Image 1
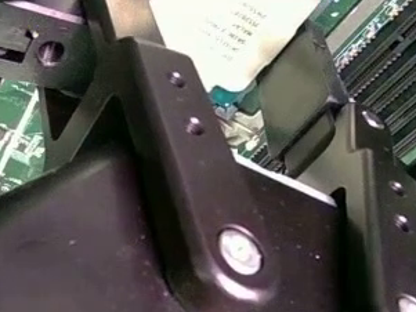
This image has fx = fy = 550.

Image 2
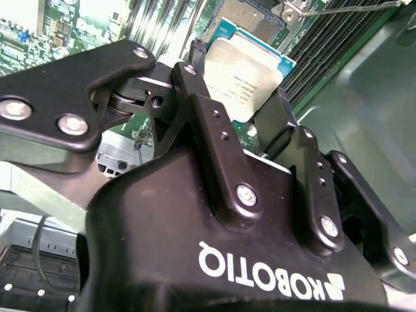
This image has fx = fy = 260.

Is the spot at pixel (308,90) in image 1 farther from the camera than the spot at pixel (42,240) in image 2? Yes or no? No
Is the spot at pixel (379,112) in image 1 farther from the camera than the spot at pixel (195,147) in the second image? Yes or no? Yes
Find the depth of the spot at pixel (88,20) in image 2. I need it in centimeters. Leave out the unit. 19.4
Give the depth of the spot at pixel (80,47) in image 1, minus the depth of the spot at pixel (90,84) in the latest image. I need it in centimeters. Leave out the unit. 2.9
